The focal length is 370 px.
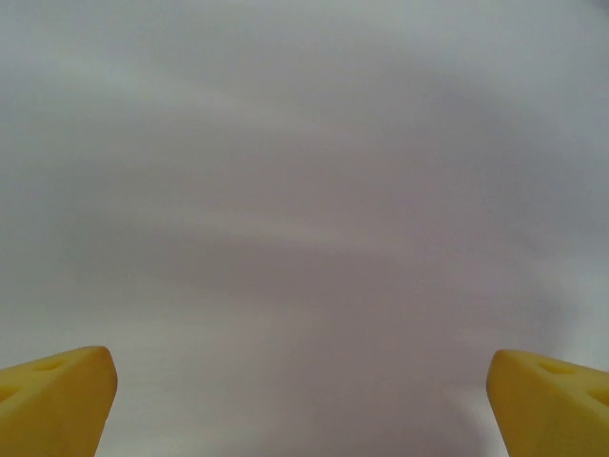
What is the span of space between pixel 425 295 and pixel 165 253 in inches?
7.16

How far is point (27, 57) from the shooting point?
0.171m

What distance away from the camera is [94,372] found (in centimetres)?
8.5

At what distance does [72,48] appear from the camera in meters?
0.182

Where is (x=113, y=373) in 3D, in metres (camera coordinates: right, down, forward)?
(-0.048, 0.037, 0.094)

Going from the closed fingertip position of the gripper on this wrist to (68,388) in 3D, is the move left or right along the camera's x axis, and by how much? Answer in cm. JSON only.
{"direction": "left", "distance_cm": 5.0}

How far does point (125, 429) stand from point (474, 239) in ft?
0.913

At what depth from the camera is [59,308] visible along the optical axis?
0.158m

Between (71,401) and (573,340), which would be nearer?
(71,401)

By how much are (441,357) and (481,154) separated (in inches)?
7.46

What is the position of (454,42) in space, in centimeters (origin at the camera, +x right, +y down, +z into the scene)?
(14.9, -18.1, 35.9)

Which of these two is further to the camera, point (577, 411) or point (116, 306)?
point (116, 306)

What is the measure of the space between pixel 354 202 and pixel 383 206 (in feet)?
0.086

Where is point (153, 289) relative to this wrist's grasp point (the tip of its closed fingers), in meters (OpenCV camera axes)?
(-0.073, -0.005, 0.085)

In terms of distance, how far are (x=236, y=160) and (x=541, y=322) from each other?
0.309 metres

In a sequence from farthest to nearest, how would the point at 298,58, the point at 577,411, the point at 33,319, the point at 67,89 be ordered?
the point at 298,58 > the point at 67,89 > the point at 33,319 > the point at 577,411

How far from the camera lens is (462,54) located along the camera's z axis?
36.2 centimetres

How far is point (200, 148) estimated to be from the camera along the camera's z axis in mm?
205

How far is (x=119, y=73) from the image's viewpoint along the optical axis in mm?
191

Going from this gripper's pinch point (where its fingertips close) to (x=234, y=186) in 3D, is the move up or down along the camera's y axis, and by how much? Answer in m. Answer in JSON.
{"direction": "up", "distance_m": 0.058}

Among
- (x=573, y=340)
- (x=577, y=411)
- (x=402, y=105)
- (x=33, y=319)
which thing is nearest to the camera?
(x=577, y=411)

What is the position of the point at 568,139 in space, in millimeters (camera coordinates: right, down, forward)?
(321, -107, 443)

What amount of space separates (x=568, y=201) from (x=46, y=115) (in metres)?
0.479

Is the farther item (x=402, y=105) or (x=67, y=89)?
(x=402, y=105)

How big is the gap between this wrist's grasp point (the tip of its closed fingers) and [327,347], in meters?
0.132

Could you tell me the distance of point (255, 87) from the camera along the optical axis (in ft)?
0.759

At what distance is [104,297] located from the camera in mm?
167
